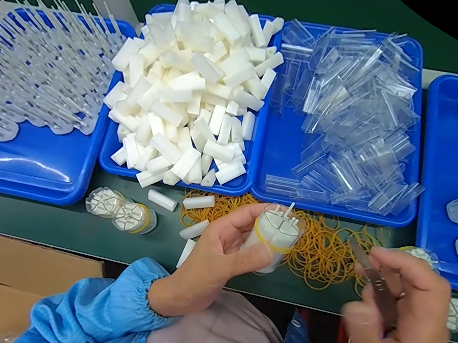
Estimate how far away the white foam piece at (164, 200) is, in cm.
36.3
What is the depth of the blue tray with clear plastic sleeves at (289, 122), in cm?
36.5
